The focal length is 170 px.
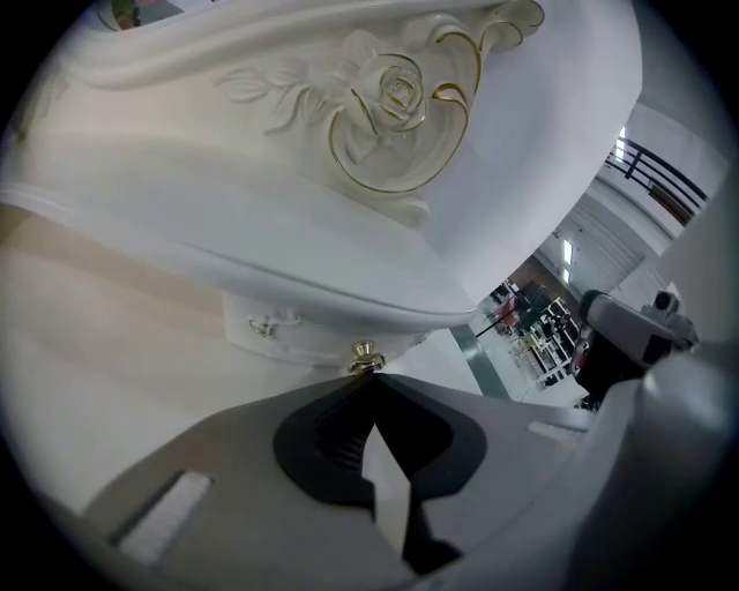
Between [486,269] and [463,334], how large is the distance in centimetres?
205.0

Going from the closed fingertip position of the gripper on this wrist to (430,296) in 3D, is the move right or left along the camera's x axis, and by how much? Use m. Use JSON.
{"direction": "right", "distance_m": 0.028}

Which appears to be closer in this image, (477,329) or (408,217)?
(408,217)

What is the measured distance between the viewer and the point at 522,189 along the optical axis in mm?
249

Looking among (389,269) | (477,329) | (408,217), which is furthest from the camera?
(477,329)

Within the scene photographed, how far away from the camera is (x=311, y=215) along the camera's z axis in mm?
93

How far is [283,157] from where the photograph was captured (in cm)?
11.4

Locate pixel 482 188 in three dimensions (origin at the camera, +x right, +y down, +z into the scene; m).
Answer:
(0.183, -0.171, 0.237)

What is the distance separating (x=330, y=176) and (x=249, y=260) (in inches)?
4.98

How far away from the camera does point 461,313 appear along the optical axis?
0.378ft

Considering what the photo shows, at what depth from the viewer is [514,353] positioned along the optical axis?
297.1 cm

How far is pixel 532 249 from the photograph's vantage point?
436mm

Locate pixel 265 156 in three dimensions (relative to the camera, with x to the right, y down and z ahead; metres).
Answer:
(-0.087, -0.111, 0.109)

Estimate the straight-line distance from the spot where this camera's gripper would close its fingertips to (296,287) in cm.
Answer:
8.3

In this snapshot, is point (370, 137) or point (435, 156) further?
point (435, 156)

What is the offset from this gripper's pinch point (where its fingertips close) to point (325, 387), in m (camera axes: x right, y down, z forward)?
(-0.033, -0.002, -0.024)

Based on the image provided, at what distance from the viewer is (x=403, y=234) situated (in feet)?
0.559

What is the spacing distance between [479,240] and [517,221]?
119 millimetres

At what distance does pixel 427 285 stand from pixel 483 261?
372 millimetres

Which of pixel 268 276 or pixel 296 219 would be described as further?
pixel 296 219

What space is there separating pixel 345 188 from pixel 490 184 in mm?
252

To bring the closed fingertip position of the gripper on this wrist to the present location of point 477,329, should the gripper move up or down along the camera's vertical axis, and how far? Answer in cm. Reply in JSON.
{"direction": "down", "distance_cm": 55.7}

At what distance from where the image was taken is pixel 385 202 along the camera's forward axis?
171mm

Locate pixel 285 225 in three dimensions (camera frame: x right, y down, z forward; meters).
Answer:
(-0.040, -0.031, 0.074)

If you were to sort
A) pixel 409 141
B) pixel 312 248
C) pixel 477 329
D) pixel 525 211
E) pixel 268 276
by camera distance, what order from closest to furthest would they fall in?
pixel 268 276 → pixel 312 248 → pixel 409 141 → pixel 525 211 → pixel 477 329

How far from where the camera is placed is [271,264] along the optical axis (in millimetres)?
54

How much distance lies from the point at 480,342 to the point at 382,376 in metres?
2.823
